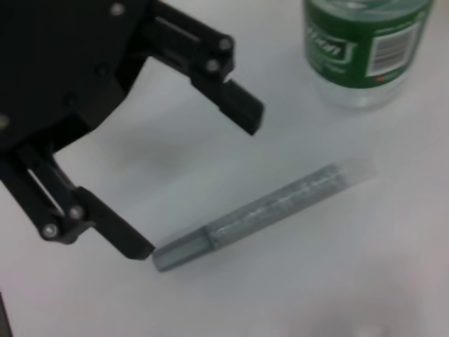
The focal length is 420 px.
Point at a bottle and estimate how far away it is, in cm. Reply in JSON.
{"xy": [365, 49], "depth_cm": 19.1}
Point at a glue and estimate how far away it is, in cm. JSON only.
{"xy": [259, 214], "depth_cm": 22.7}
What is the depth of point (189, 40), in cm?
15.0
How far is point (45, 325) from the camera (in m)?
0.237
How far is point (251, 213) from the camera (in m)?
0.228
